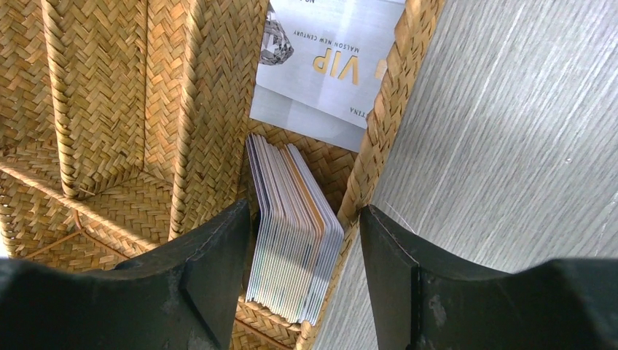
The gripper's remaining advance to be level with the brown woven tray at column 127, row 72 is 96 mm.
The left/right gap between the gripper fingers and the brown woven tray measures 115 mm left.
